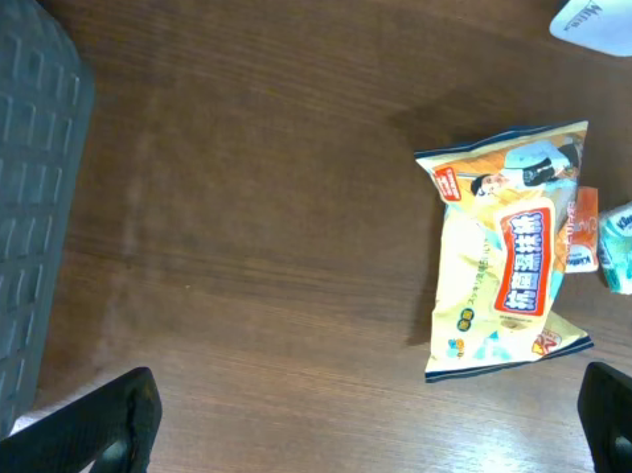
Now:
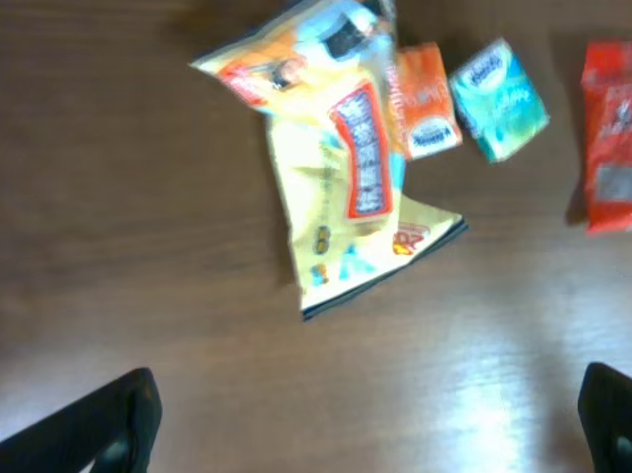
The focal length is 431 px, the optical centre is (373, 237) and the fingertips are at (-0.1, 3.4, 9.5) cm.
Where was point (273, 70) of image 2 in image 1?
[474, 178]
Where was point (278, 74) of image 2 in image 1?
[477, 182]
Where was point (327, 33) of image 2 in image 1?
[528, 164]
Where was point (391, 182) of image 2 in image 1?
[547, 291]
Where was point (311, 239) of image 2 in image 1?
[456, 316]
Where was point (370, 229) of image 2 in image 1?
[517, 324]
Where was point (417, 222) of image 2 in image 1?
[551, 329]
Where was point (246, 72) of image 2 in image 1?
[452, 174]
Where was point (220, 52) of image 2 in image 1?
[440, 156]
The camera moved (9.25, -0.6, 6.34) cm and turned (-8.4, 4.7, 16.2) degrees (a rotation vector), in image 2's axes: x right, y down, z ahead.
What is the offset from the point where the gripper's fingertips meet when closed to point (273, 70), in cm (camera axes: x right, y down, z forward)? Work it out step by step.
Match in image 1: (474, 178)
Lens distortion: small
Corrected for the turn = (474, 178) rotated by (8.4, -4.7, -16.2) degrees = (411, 92)
Parallax in x = 411 - 273 = 138 px
Pixels from centre = 411 - 373 = 38 px
Depth = (focal length * move right - pixels from centre * move ahead) / parallax = (431 * 9.25 - 38 * 6.34) / 138 = (3986.75 - 240.92) / 138 = 3745.83 / 138 = 27.1 cm
Right of the camera = (x - centre x) * depth / focal length = (273 - 373) * 27.1 / 431 = -6.3 cm
Down from the camera = (y - centre y) * depth / focal length = (70 - 237) * 27.1 / 431 = -10.5 cm
Offset = (right, down, depth) - fingertips = (-6.3, -10.5, 27.1) - (-0.1, 3.4, 9.5) = (-6.2, -13.9, 17.6) cm
Between the fingers? no
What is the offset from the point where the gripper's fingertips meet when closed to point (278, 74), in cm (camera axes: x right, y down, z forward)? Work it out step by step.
Match in image 1: (477, 182)
Lens distortion: small
Corrected for the turn = (477, 182) rotated by (8.4, -4.7, -16.2) degrees = (415, 95)
Parallax in x = 415 - 278 = 137 px
Pixels from centre = 415 - 373 = 42 px
Depth = (focal length * move right - pixels from centre * move ahead) / parallax = (431 * 9.25 - 42 * 6.34) / 137 = (3986.75 - 266.28) / 137 = 3720.47 / 137 = 27.2 cm
Right of the camera: about -6.1 cm
Down from the camera: about -10.4 cm
Offset = (right, down, depth) - fingertips = (-6.1, -10.4, 27.2) - (-0.1, 3.4, 9.5) = (-6.0, -13.8, 17.7) cm
Between the fingers? no
